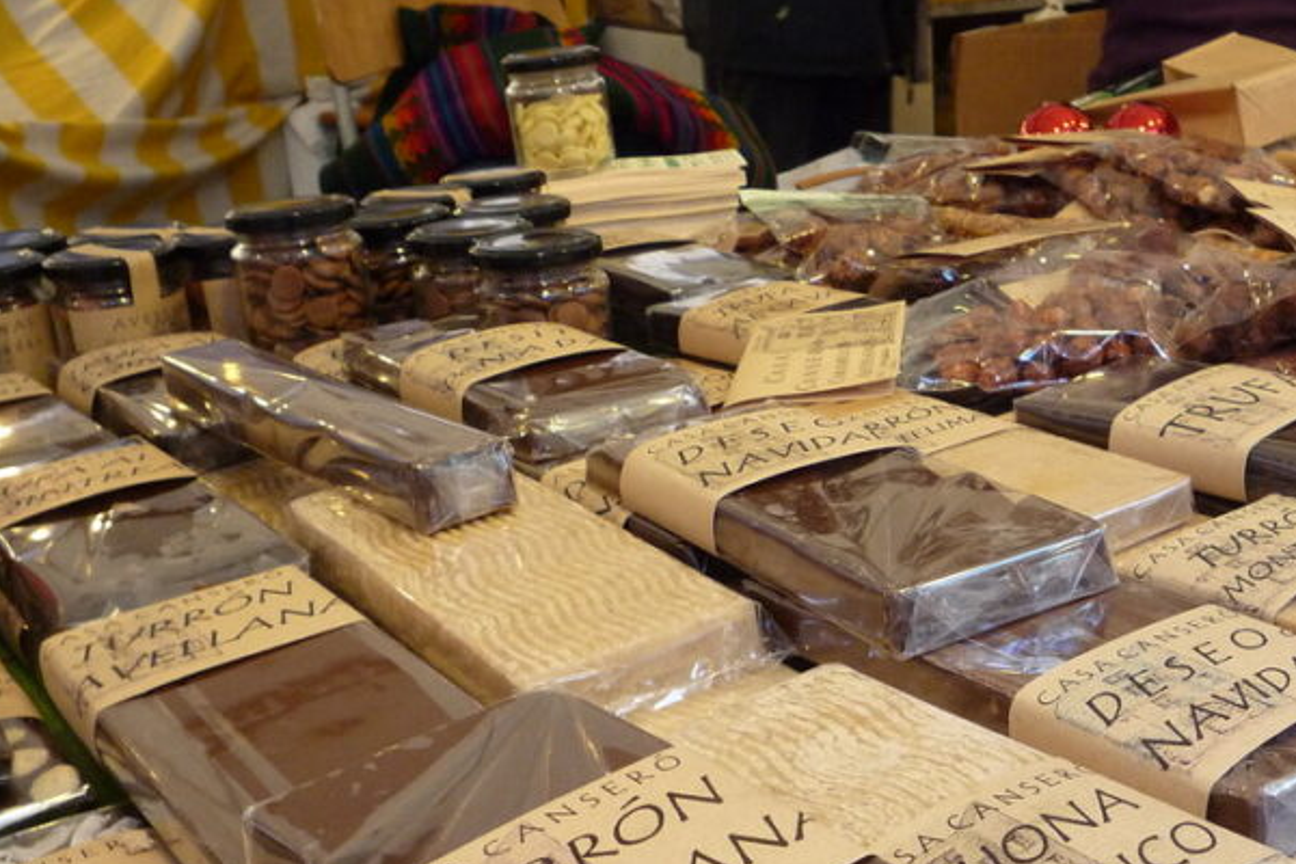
### depth of the jar of white candy at (558,109)
(Unit: feet) Digits only.
4.7

### Can you tell how far the glass jar at (299,271) is from the camera in feet? Digits only.
3.9

### Does the jar of white candy at (558,109) stretch wider than 0.1 feet?
Yes

### What's the glass jar at (299,271)'s width in feet? Digits only.
0.2

